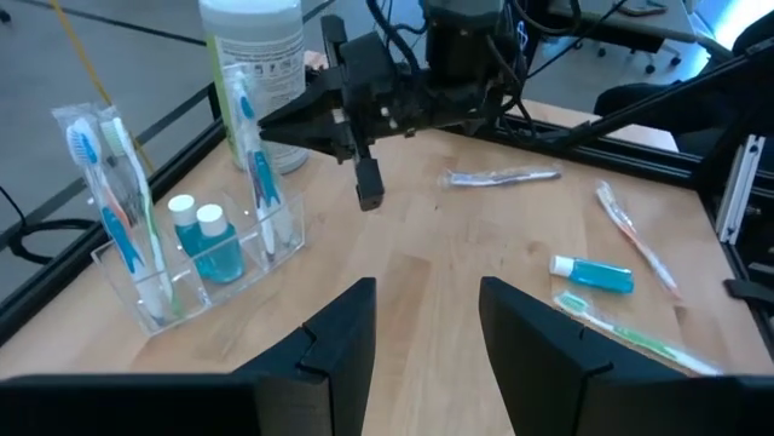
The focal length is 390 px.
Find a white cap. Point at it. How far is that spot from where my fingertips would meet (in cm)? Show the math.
Where the fingertips would meet: at (426, 290), depth ~ 11.0 cm
White cap: at (211, 217), depth ~ 34.6 cm
Ahead = object depth - fingertip depth = 34.6 - 11.0 = 23.6 cm
Right of the fingertips ~ -16.9 cm
Down from the fingertips ~ -2.3 cm
Distance = sqrt(ahead**2 + right**2 + down**2) = sqrt(23.6**2 + (-16.9)**2 + (-2.3)**2) = 29.1 cm
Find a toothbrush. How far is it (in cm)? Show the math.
Location: (85, 147)
Edges: (74, 122), (152, 316)
Span in the image = sqrt((152 - 74)**2 + (316 - 122)**2) = 209 px
True span ~ 17.1 cm
Distance = focal length * true span / span in the image = 390 * 17.1 / 209 = 31.9 cm
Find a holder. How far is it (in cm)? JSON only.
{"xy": [197, 292], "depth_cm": 36.9}
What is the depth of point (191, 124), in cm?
204.3
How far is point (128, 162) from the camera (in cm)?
33.4
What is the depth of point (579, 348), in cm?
6.5
